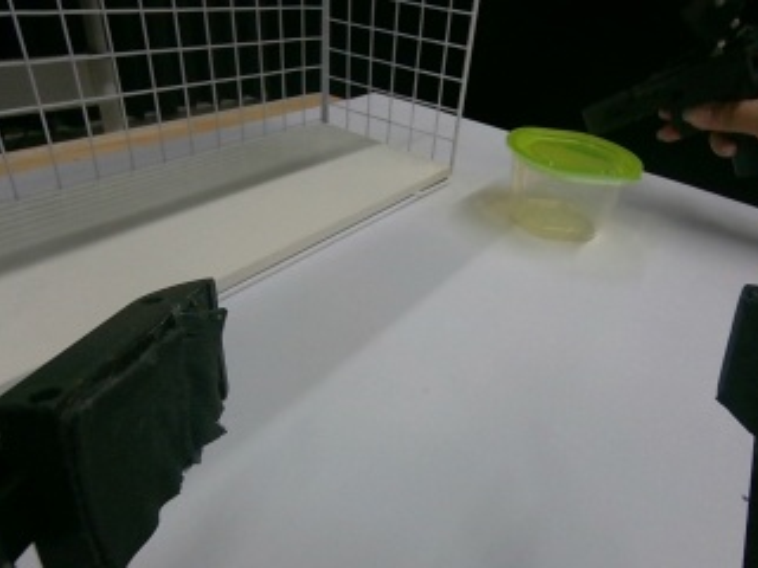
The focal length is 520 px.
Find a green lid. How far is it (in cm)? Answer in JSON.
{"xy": [576, 157], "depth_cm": 41.0}
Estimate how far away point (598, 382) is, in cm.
27.1
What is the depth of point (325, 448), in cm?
21.5
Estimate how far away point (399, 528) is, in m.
0.189
